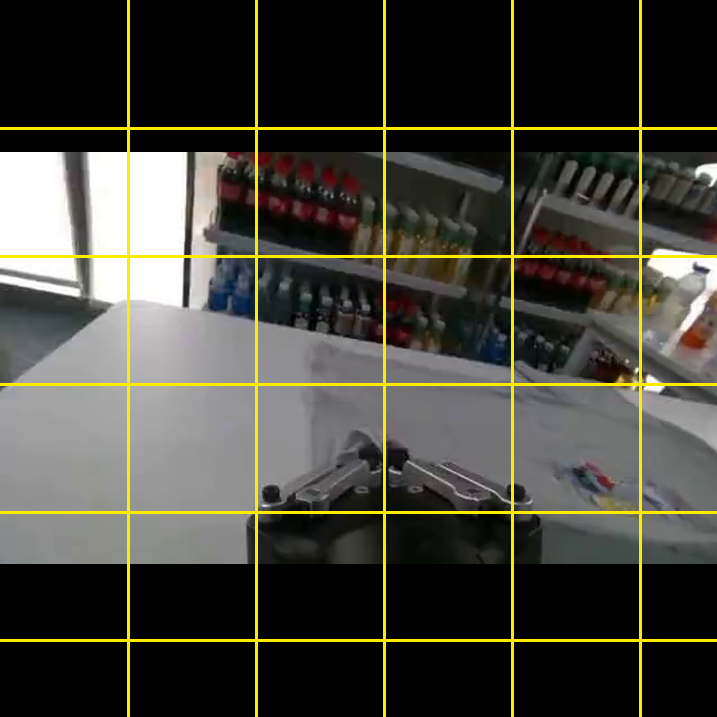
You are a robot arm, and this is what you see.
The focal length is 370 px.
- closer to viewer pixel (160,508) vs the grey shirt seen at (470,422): Pixel (160,508).
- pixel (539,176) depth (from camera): 106.5 cm.
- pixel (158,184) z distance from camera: 158.9 cm.
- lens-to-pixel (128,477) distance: 25.7 cm.
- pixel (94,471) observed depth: 25.4 cm.
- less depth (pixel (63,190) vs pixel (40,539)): Pixel (40,539).
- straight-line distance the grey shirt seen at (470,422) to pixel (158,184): 174.6 cm.
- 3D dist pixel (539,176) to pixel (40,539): 128.1 cm.
